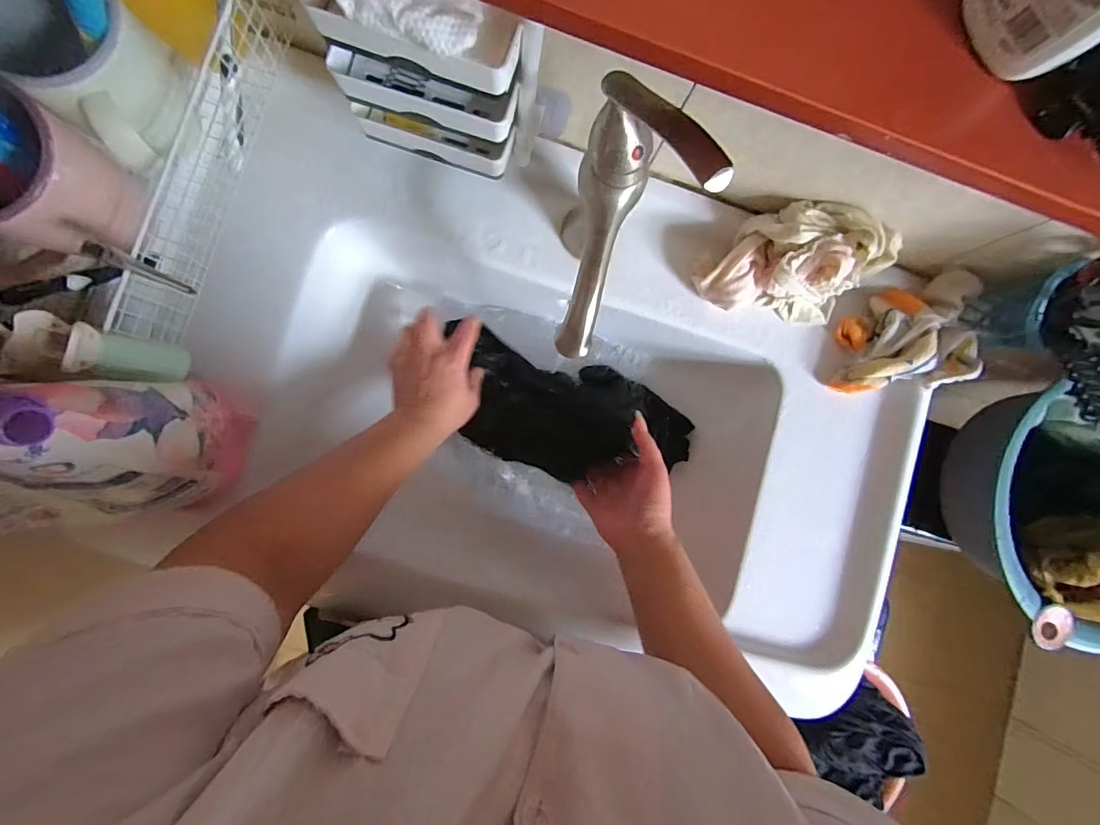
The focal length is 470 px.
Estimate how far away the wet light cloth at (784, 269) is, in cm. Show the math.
Opposite edges: (712, 265), (893, 264)
Real size ≈ 17.0 cm
Size in the image = √((893 - 712)² + (265 - 264)²) = 181 px
Depth = focal length × real size / size in the image = 470 × 17.0 / 181 = 44.1 cm
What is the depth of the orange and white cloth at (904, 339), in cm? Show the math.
Opposite edges: (834, 337), (977, 337)
Real size ≈ 14.3 cm
Size in the image = 977 - 834 = 143 px
Depth = focal length × real size / size in the image = 470 × 14.3 / 143 = 47.0 cm
